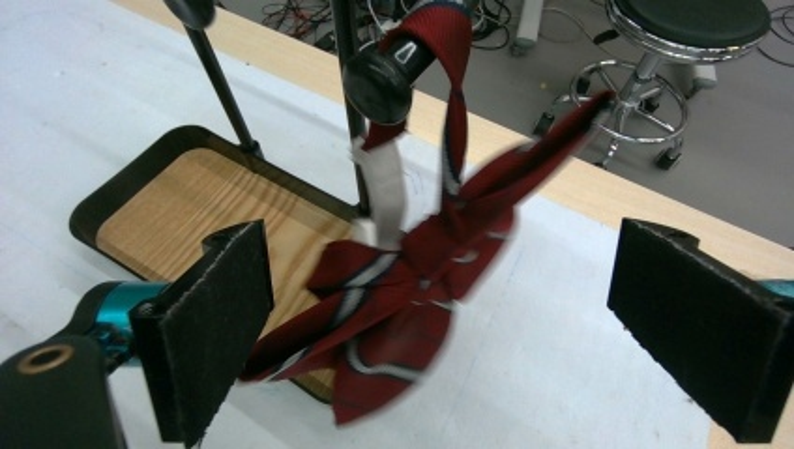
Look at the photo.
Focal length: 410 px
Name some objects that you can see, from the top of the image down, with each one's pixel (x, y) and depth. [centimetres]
black cable: [493, 21]; 149.3 cm
black round stool: [648, 109]; 123.6 cm
black stand with wooden tray: [152, 217]; 25.5 cm

